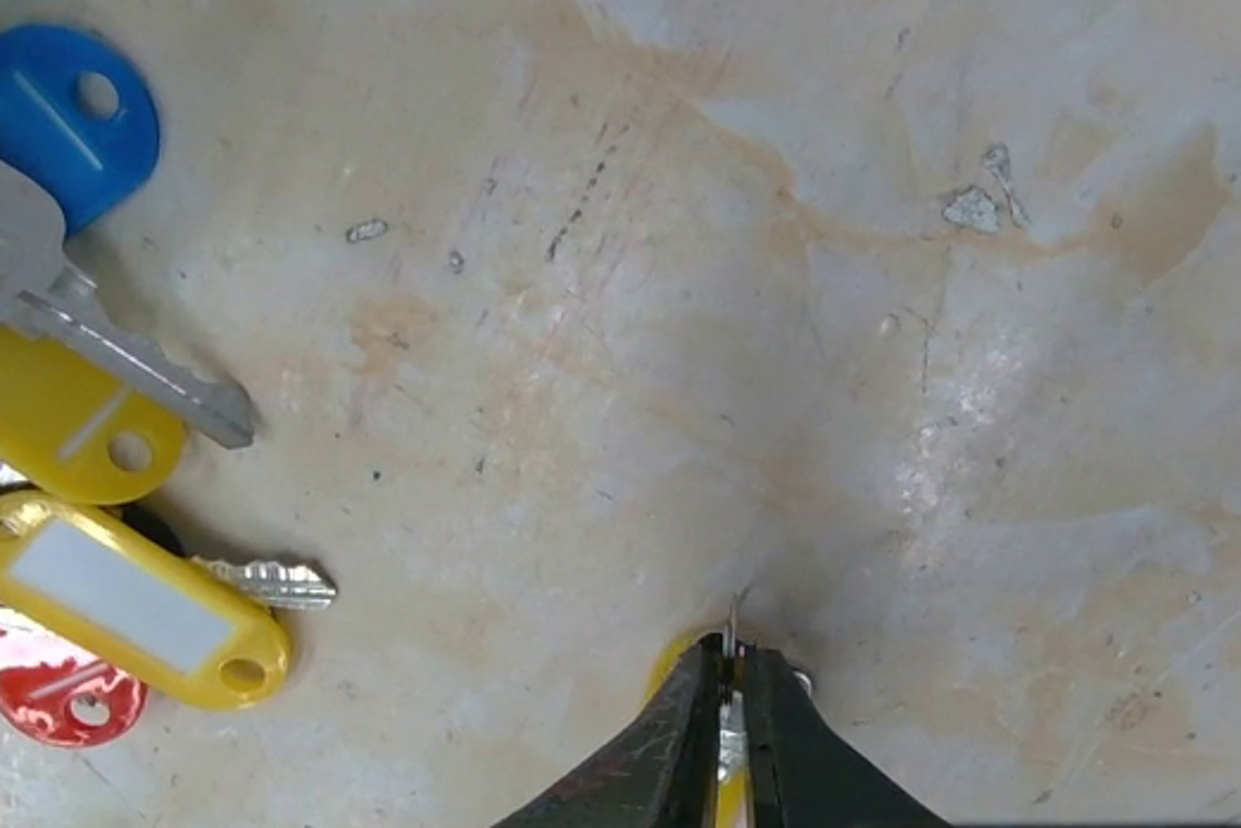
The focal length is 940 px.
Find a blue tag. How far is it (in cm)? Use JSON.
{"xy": [79, 124], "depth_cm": 12.3}
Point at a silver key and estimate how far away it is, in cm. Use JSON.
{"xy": [48, 300], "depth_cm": 12.3}
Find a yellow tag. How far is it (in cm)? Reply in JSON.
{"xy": [79, 574], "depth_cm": 13.9}
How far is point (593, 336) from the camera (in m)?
0.14
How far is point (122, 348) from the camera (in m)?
0.13
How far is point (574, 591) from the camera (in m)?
0.15
